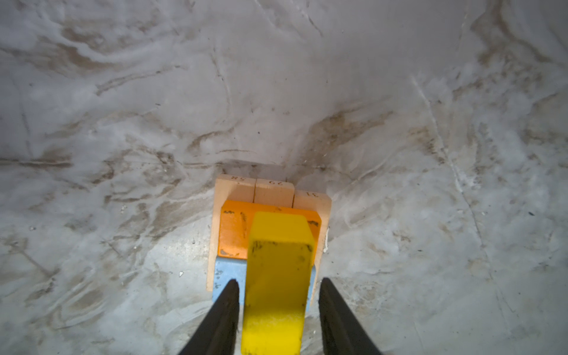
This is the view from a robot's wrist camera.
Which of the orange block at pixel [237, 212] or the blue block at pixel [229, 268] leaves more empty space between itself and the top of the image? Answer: the blue block
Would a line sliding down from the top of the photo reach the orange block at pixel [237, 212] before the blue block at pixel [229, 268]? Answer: yes
